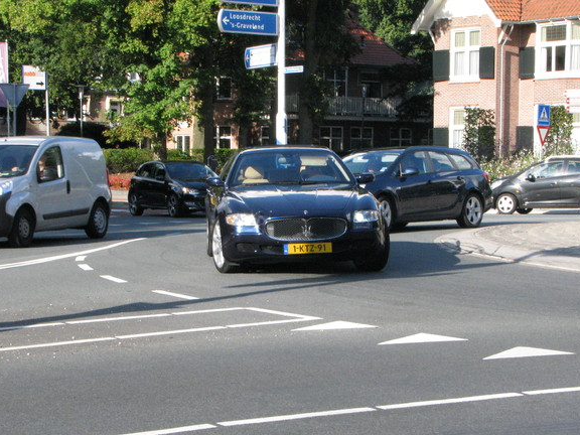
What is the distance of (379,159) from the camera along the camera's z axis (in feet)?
63.0

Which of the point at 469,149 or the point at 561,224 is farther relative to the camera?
the point at 469,149

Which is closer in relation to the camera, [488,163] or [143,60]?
[488,163]

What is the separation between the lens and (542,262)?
13.5 metres

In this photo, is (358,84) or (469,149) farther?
(358,84)

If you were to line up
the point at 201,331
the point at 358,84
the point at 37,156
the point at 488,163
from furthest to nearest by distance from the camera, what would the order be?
the point at 358,84, the point at 488,163, the point at 37,156, the point at 201,331

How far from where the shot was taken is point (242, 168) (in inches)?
513

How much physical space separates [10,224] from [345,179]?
6.74 metres

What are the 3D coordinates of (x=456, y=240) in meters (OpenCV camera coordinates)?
(2.85, 0.39, 16.38)

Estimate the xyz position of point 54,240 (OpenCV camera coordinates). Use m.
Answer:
(-4.74, 0.46, 19.39)

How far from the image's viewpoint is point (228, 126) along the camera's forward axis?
61858mm

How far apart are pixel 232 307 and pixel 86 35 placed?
1510 inches

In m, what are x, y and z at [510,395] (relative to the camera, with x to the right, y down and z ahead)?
(1.34, 1.08, 5.84)

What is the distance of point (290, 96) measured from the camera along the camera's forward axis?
60878 mm

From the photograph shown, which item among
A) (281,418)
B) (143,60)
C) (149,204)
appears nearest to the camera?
(281,418)

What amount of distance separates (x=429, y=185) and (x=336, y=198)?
24.1ft

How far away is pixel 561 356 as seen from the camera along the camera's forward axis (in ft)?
22.9

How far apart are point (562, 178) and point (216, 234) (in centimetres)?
1758

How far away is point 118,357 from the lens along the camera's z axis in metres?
7.12

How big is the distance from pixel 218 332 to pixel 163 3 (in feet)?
118

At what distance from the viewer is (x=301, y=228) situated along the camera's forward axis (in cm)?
1139

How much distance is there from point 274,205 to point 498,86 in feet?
107

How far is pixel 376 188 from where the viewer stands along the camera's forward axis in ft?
59.9
